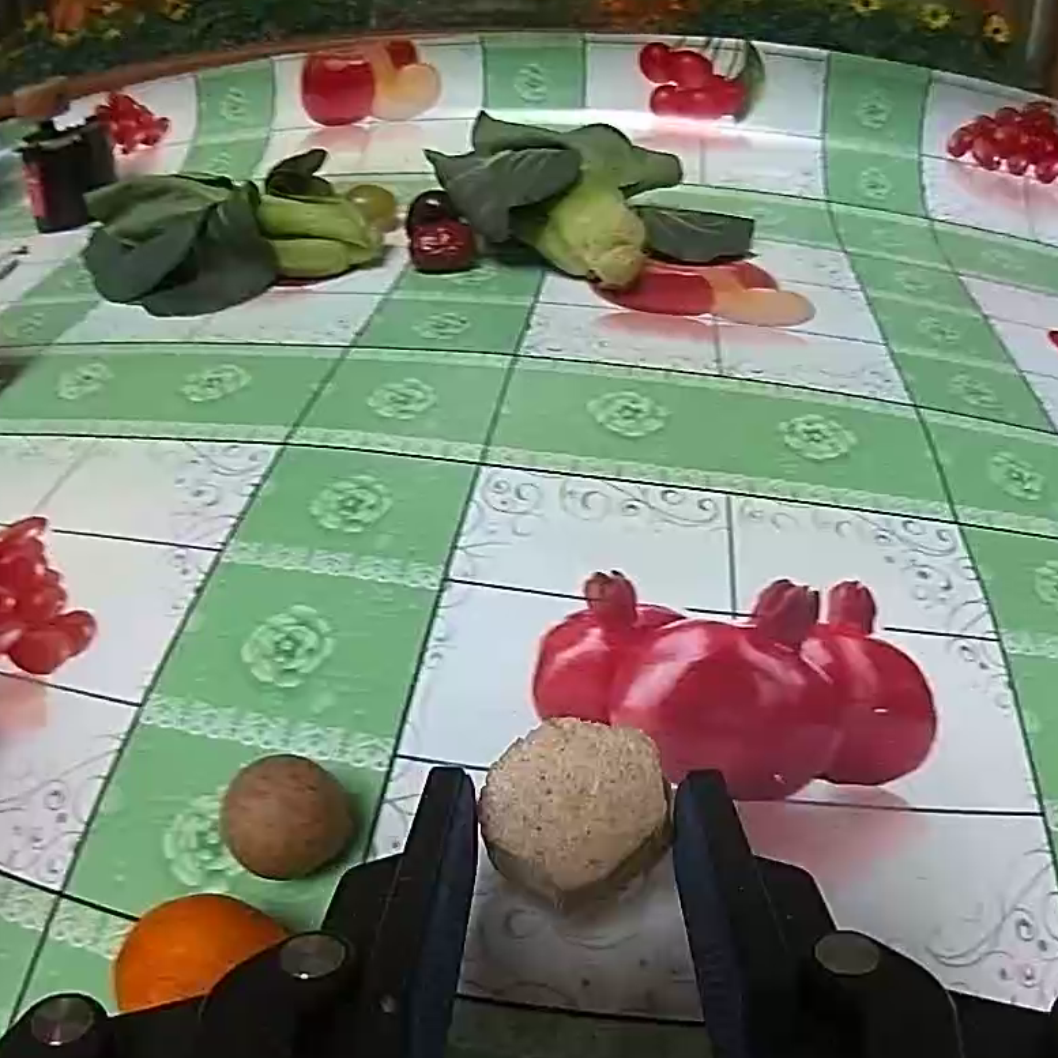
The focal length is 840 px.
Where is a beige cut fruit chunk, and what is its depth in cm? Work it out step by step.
Location: (571, 812)
Edge pixels: (549, 720), (599, 900)
Apparent size = √((599 - 549)² + (900 - 720)²) = 187 px
Physical size ≈ 2.8 cm
Depth = focal length · physical size / apparent size = 840 · 2.8 / 187 = 12.6 cm
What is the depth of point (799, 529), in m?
0.213
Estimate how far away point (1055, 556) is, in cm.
21.0
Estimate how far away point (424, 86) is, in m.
0.426
